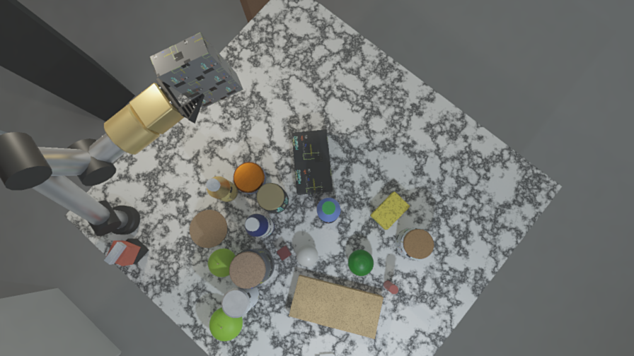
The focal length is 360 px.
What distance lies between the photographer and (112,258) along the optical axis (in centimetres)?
85.1

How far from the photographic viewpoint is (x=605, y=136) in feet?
6.035

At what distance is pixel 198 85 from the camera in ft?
2.094

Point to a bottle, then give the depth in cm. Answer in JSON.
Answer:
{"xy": [221, 188], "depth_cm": 87.1}

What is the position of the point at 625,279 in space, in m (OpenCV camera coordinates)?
(1.487, 0.489, 1.721)

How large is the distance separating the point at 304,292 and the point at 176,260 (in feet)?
1.167

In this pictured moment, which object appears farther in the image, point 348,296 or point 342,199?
point 342,199

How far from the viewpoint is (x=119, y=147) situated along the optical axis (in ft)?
2.055

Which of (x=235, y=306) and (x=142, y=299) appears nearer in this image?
(x=235, y=306)

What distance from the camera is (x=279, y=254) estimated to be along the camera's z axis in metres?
0.926

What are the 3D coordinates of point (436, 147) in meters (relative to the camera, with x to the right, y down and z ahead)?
(0.333, -0.084, 0.993)

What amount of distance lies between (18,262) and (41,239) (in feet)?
0.514

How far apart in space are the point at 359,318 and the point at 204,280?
16.36 inches

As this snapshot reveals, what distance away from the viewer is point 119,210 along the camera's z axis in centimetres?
94.9

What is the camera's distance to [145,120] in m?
0.622

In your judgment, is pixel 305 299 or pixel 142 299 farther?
pixel 142 299

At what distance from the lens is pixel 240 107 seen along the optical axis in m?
1.026

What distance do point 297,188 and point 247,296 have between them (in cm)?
29.3

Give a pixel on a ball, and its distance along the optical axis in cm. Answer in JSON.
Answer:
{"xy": [307, 255], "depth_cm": 89.7}

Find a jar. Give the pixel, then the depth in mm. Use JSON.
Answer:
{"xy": [251, 268], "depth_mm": 813}
